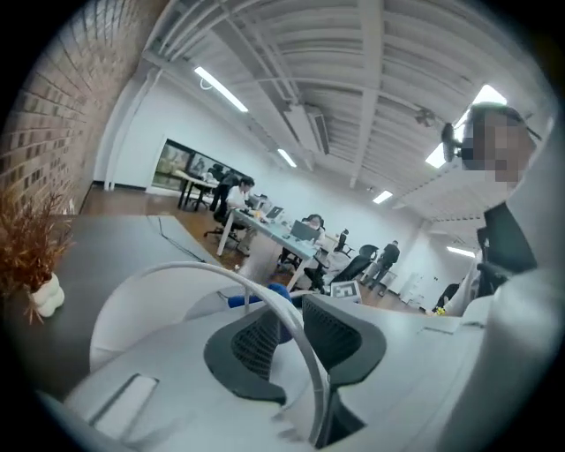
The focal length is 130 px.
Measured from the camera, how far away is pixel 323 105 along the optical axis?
72.19 inches

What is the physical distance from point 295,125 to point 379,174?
8.198 ft

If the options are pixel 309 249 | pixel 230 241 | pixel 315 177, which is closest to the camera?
pixel 309 249

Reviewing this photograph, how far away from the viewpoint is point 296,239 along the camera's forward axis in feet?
5.396

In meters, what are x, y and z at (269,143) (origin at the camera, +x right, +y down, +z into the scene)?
(-0.532, -2.828, 4.015)

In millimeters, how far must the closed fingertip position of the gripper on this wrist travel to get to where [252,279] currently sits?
1836

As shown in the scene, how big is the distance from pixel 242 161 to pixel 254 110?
1.979 m

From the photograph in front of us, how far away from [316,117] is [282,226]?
6.465ft

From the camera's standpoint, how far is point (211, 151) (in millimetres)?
3256

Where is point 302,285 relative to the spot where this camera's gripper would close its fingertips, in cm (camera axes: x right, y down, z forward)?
(27.2, 91.6, 201.2)

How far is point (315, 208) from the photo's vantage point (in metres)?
4.649

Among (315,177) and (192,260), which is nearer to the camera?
(192,260)

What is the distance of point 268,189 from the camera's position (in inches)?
208.05

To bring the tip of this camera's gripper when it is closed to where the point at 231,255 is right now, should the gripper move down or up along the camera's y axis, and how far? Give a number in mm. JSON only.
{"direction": "down", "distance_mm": 397}

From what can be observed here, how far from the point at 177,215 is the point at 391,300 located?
580.8 centimetres

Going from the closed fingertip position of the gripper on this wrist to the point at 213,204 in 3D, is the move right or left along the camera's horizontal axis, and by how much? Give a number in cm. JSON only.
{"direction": "left", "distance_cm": 123.0}

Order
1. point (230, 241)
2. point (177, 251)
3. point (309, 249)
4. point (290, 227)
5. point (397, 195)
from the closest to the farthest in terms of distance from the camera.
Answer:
point (177, 251), point (309, 249), point (290, 227), point (230, 241), point (397, 195)

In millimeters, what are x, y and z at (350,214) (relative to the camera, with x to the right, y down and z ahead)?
(2193, -462, 4213)

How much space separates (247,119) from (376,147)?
3.203 meters

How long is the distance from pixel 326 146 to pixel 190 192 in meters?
3.505

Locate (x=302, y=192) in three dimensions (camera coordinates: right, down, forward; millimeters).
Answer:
(618, -1322, 4799)

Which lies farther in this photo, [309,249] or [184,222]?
[184,222]

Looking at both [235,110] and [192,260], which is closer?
[192,260]

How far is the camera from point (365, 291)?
2923mm

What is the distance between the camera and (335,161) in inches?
149.02

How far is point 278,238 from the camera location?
145.3 centimetres

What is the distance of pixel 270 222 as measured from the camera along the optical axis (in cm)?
184.3
